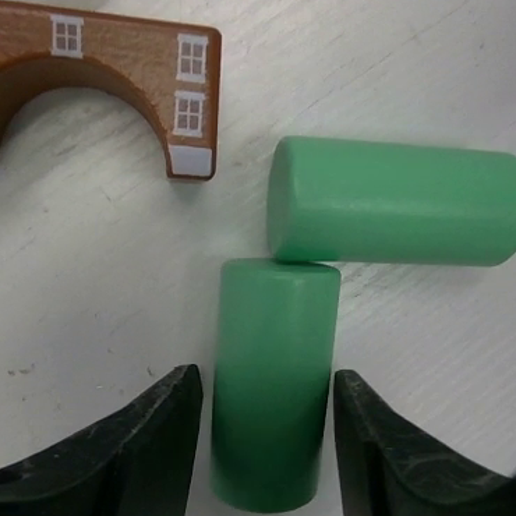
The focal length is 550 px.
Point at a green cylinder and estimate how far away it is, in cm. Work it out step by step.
Pixel: (346, 201)
Endpoints: (397, 260), (402, 145)
Size in pixels = √((402 - 397)² + (260 - 145)²) = 115 px
Real size ≈ 2.7 cm
Depth = focal length · real size / size in pixels = 550 · 2.7 / 115 = 12.9 cm
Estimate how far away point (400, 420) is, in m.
0.10
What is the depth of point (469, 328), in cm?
16.6
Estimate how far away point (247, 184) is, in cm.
14.3
